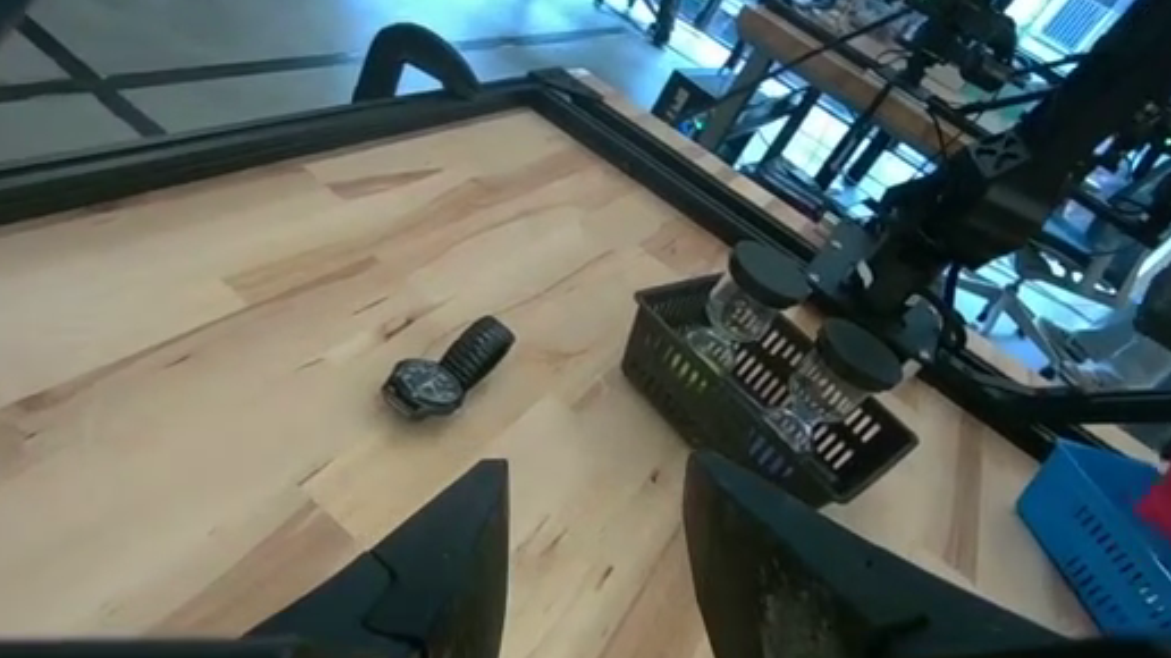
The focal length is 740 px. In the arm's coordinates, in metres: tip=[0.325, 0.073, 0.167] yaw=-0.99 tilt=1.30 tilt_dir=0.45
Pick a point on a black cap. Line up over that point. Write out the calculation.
Black cap: pixel (768, 271)
Spot straight below the gripper: below the picture
Offset right in the picture ≈ 0.150 m
Offset up in the picture ≈ 0.263 m
Picture right, in the arm's axes = (cos(yaw), sin(yaw)) = (cos(-0.99), sin(-0.99)) = (0.549, -0.836)
Picture up, in the arm's axes = (-sin(yaw), cos(yaw)) = (0.836, 0.549)
Move = offset right × picture right + offset up × picture up = 0.150 × (0.549, -0.836) + 0.263 × (0.836, 0.549) = (0.302, 0.019) m
Goal = tip + move = (0.325, 0.073) + (0.302, 0.019) = (0.627, 0.092) m
Distance to move = √(0.302² + 0.019²) = 0.303 m
Already lined up (within 0.02 m)? 0.303 ≥ 0.02, so no
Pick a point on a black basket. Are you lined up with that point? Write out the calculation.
Black basket: pixel (711, 405)
Spot straight below the gripper: below the picture
Offset right in the picture ≈ 0.148 m
Offset up in the picture ≈ 0.226 m
Picture right, in the arm's axes = (cos(yaw), sin(yaw)) = (cos(-0.99), sin(-0.99)) = (0.549, -0.836)
Picture up, in the arm's axes = (-sin(yaw), cos(yaw)) = (0.836, 0.549)
Move = offset right × picture right + offset up × picture up = 0.148 × (0.549, -0.836) + 0.226 × (0.836, 0.549) = (0.270, 0.000) m
Goal = tip + move = (0.325, 0.073) + (0.270, 0.000) = (0.595, 0.073) m
Distance to move = √(0.270² + 0.000²) = 0.270 m
Lined up (within 0.02 m)? 0.270 ≥ 0.02, so no
